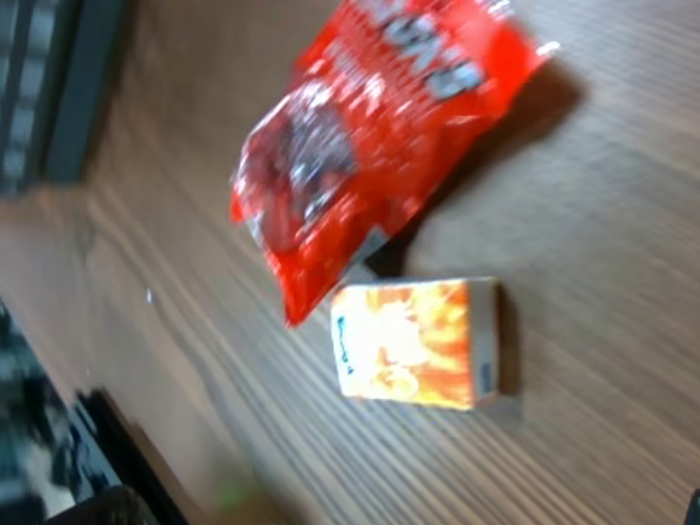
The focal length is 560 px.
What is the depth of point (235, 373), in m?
0.36
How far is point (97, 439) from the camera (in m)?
0.43
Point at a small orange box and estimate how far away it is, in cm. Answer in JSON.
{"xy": [415, 335], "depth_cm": 23.1}
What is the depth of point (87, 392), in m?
0.49
